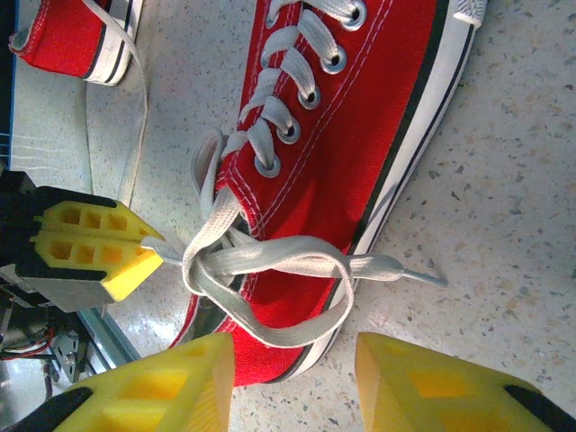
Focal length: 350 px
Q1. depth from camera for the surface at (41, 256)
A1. Approx. 17.2 centimeters.

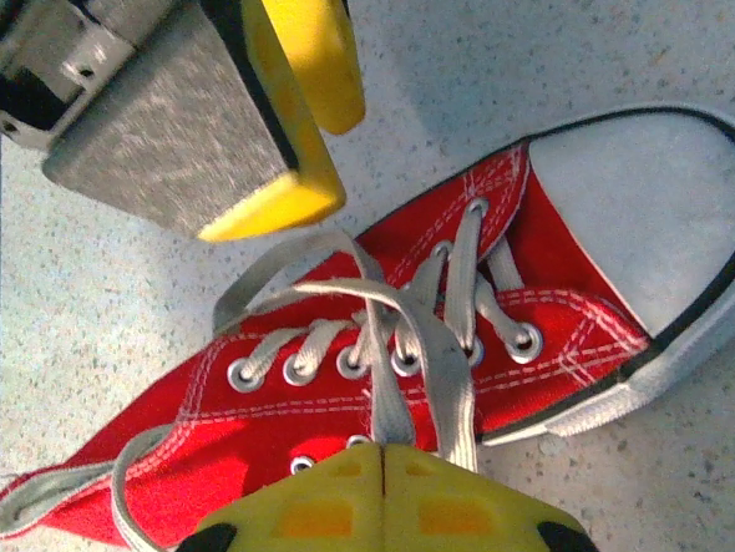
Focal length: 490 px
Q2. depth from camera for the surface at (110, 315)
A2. Approx. 27.6 centimeters.

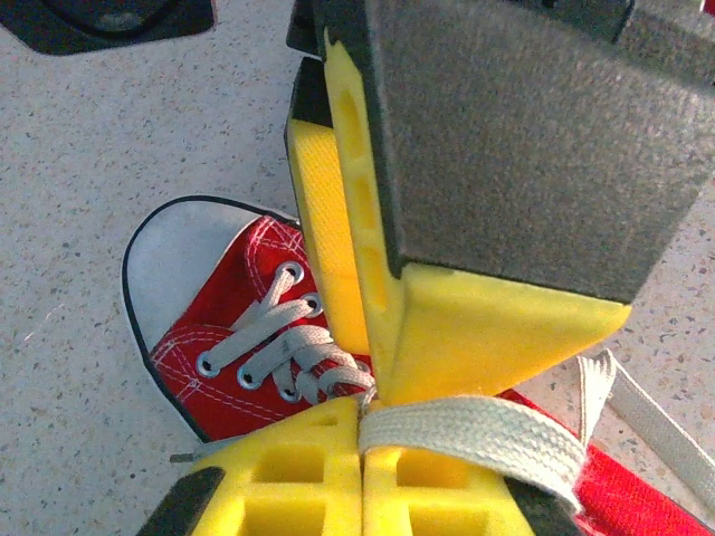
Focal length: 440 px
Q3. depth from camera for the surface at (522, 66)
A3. Approx. 4.9 centimeters.

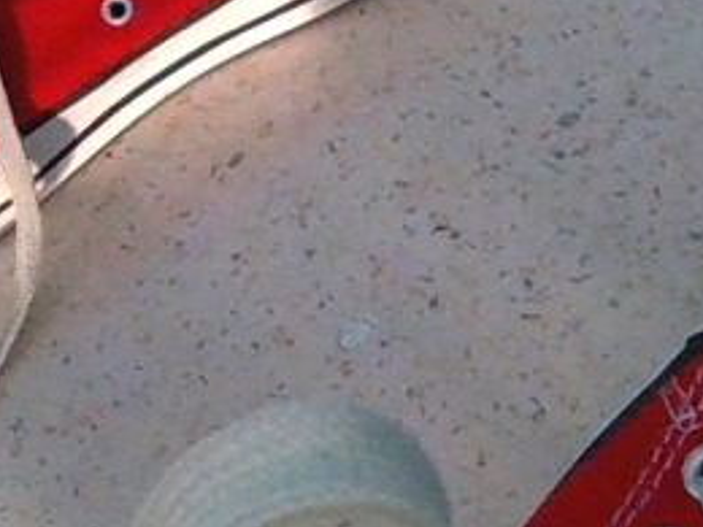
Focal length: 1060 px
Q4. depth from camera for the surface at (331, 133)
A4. Approx. 27.6 centimeters.

